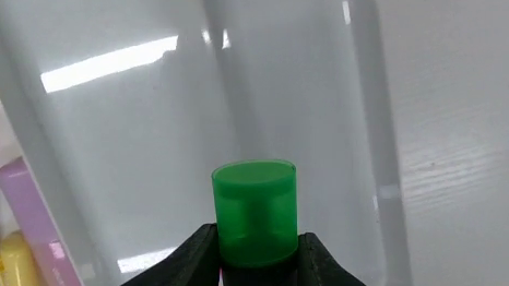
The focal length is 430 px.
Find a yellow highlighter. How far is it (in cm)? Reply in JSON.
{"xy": [16, 267], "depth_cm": 23.6}
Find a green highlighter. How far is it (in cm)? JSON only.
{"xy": [255, 190], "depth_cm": 12.2}
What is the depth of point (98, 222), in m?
0.25
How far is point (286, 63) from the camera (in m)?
0.24
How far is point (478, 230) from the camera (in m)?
0.31
